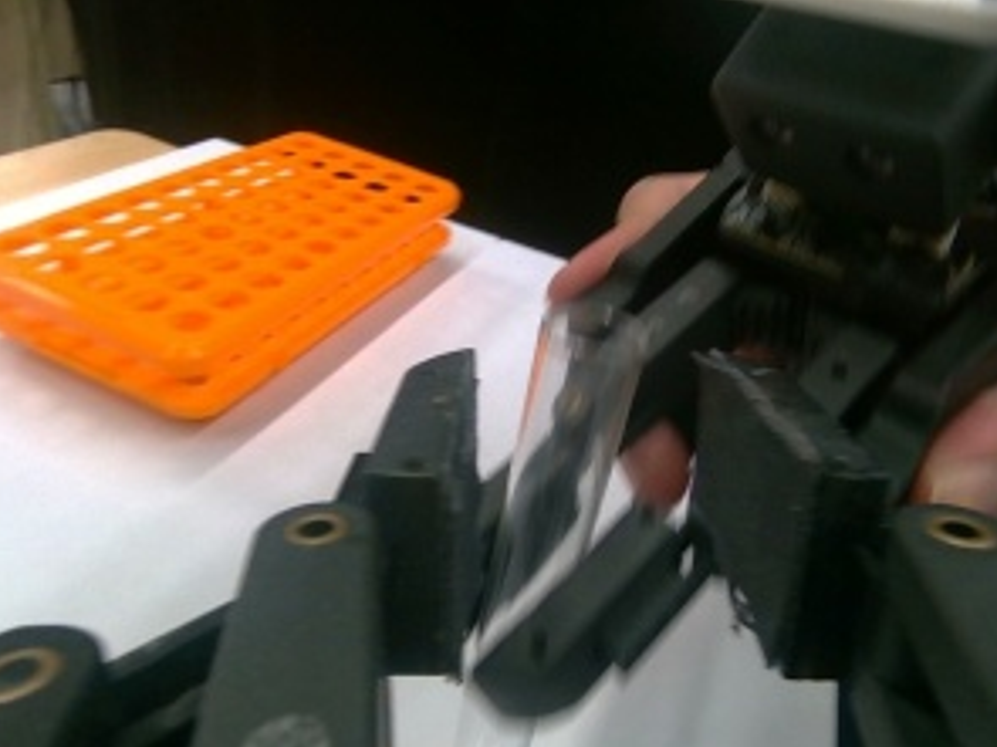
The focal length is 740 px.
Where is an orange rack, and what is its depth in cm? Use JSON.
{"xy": [177, 285], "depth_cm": 31.9}
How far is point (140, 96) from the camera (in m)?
1.279
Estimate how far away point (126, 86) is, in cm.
126.6
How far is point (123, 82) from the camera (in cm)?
126.3
